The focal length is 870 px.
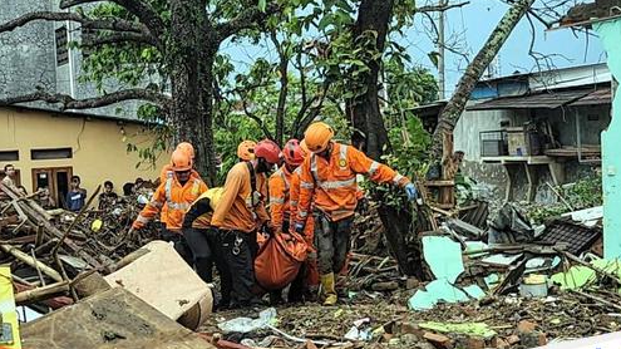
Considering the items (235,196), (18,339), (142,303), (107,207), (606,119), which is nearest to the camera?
(18,339)

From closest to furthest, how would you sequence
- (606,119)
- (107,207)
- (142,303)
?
1. (142,303)
2. (107,207)
3. (606,119)

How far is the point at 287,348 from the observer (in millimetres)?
5159

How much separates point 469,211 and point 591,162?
8188 millimetres

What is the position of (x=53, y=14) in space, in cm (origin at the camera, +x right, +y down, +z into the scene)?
(-348, -217, 1194)

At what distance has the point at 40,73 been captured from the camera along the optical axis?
75.9ft

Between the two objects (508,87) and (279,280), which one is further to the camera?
(508,87)

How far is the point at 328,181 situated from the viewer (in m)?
7.60

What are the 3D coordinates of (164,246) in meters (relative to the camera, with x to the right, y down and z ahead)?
(-0.73, 0.36, 4.40)

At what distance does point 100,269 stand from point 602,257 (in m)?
5.51

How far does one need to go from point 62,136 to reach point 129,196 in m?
6.78

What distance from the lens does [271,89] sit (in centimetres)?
1310

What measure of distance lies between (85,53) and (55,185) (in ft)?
24.2

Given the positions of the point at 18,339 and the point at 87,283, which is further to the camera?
the point at 87,283

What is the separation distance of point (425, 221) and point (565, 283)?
1462 millimetres

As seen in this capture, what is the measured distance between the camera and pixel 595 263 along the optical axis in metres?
8.06

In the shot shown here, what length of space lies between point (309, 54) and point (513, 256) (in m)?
3.20

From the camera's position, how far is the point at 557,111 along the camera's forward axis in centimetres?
1981

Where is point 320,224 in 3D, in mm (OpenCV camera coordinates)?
(89, 440, 7714)

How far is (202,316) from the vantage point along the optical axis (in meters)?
4.16

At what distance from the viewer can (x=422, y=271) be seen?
8490 mm

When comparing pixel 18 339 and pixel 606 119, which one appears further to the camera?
pixel 606 119

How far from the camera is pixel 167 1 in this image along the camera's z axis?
12.8 m
